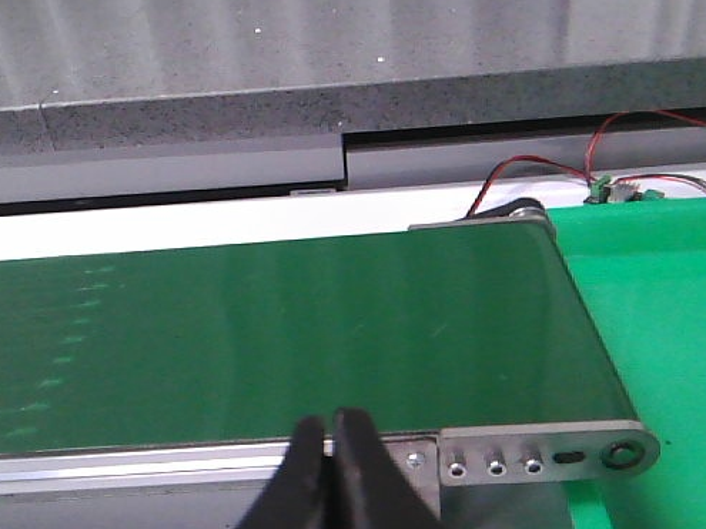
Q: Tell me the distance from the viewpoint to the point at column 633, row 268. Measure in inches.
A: The depth is 18.1 in.
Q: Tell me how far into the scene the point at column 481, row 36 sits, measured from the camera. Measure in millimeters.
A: 591 mm from the camera.
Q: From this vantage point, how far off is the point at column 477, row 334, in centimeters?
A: Close to 31.6 cm.
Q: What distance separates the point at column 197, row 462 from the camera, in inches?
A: Looks like 10.8 in.
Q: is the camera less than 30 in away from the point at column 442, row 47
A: Yep.
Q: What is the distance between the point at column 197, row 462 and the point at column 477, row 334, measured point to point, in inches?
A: Just about 5.2 in.
